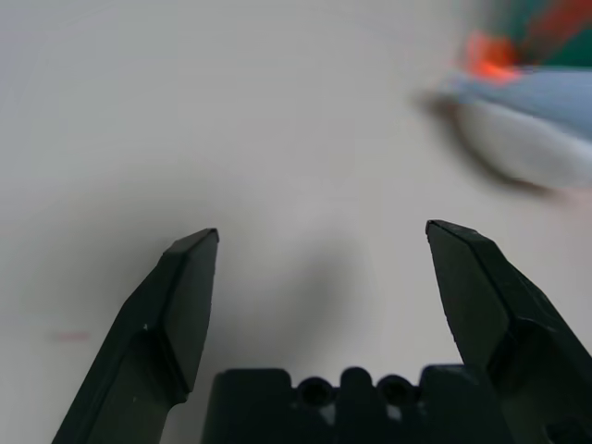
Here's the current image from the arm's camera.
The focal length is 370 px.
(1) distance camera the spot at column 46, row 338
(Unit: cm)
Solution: About 14.8 centimetres from the camera.
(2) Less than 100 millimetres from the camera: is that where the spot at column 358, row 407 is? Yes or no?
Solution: Yes
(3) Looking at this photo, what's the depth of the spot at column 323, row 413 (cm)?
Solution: I'd say 6.1 centimetres.
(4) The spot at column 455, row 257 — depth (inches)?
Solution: The depth is 4.1 inches.
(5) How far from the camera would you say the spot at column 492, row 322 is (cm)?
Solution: The spot at column 492, row 322 sits about 8.1 centimetres away.
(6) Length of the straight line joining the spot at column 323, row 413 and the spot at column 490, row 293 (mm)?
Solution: 48 millimetres or so.
